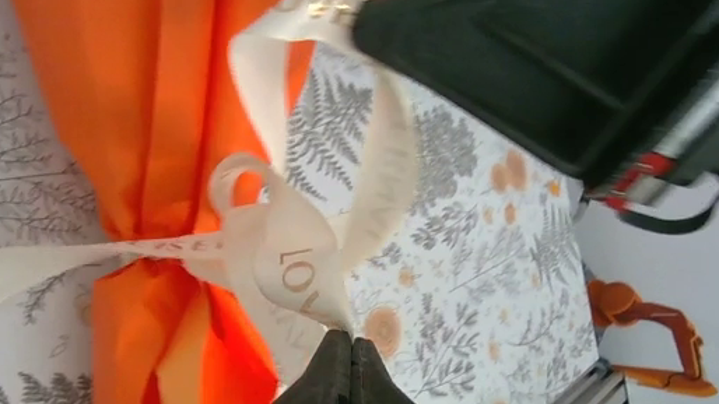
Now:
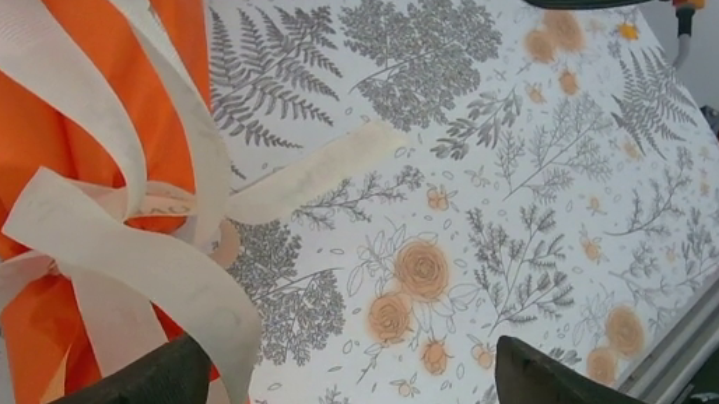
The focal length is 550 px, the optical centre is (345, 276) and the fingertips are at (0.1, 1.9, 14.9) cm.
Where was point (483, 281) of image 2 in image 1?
[420, 354]
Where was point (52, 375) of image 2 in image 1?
[156, 353]
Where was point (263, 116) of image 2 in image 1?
[305, 164]
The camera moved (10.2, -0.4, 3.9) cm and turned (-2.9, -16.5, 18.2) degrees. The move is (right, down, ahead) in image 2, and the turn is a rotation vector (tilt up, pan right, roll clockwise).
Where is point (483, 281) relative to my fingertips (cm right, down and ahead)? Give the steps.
Same point in image 1: (420, 354)
Lens distortion: small
Without the rotation = (420, 354) rotated by (2.9, 16.5, -18.2) degrees = (608, 276)
Shift in x = 608 - 483 = 125 px
Pixels from centre = 608 - 345 = 263 px
Depth = (focal length × move right - pixels from centre × move ahead) / shift = (550 × 10.2 - 263 × 3.9) / 125 = (5610 - 1025.7) / 125 = 4584.3 / 125 = 36.7 cm
Right of the camera = (x - centre x) × depth / focal length = (483 - 345) × 36.7 / 550 = 9.2 cm
Down from the camera = (y - centre y) × depth / focal length = (281 - 276) × 36.7 / 550 = 0.3 cm
From the fingertips = (right, down, depth) - fingertips = (9.2, 0.3, 36.7) - (0.1, 1.9, 14.9) = (9.1, -1.6, 21.8) cm
Between the fingers? no
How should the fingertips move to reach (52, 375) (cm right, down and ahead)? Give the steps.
Same point in image 1: (156, 353)
Lens distortion: small
Without the rotation = (156, 353) rotated by (2.9, 16.5, -18.2) degrees = (346, 350)
Shift in x = 346 - 52 = 294 px
Pixels from centre = 346 - 345 = 1 px
Depth = (focal length × move right - pixels from centre × move ahead) / shift = (550 × 10.2 - 1 × 3.9) / 294 = (5610 - 3.9) / 294 = 5606.1 / 294 = 19.1 cm
Right of the camera = (x - centre x) × depth / focal length = (52 - 345) × 19.1 / 550 = -10.2 cm
Down from the camera = (y - centre y) × depth / focal length = (375 - 276) × 19.1 / 550 = 3.4 cm
From the fingertips = (right, down, depth) - fingertips = (-10.2, 3.4, 19.1) - (0.1, 1.9, 14.9) = (-10.3, 1.5, 4.2) cm
Between the fingers? no
